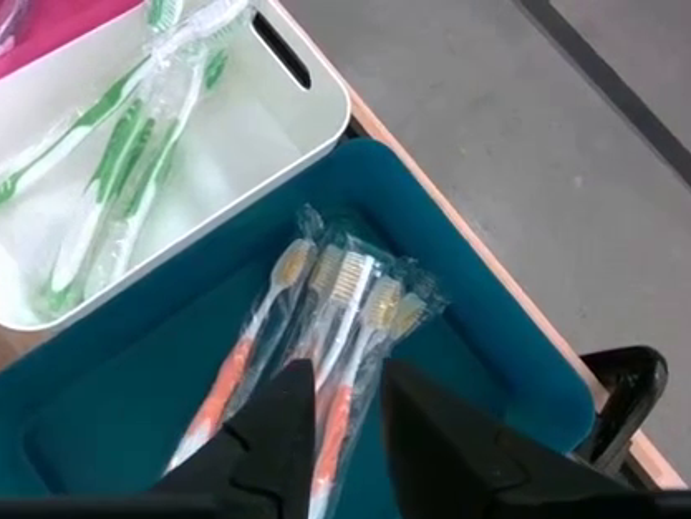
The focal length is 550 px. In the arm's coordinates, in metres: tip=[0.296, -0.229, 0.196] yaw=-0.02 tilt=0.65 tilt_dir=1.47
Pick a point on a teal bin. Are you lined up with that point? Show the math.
Teal bin: pixel (507, 358)
Going straight down, the gripper lands at: (303, 434)
Error right in the picture ~ 0.111 m
Error up in the picture ~ 0.040 m
Picture right, in the arm's axes = (cos(yaw), sin(yaw)) = (cos(-0.02), sin(-0.02)) = (1.000, -0.020)
Picture up, in the arm's axes = (-sin(yaw), cos(yaw)) = (0.020, 1.000)
Move = error right * picture right + error up * picture up = 0.111 * (1.000, -0.020) + 0.040 * (0.020, 1.000) = (0.112, 0.038) m
Target = tip + move = (0.296, -0.229) + (0.112, 0.038) = (0.408, -0.191) m
Length of the move = sqrt(0.112**2 + 0.038**2) = 0.118 m
Lined up (within 0.02 m)? 0.118 >= 0.02, so no
